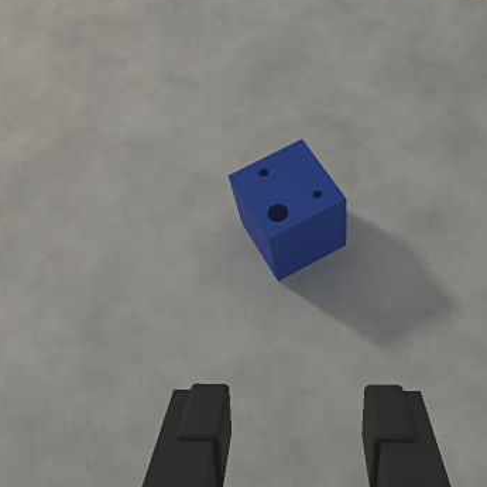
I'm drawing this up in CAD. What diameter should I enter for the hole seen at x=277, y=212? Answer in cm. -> 1.4 centimeters
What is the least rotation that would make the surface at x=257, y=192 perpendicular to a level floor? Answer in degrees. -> 90°
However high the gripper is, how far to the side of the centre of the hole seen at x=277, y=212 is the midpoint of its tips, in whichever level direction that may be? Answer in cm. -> 17.9 centimeters
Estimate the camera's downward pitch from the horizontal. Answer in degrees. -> 59°
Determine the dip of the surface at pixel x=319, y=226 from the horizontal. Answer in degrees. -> 90°
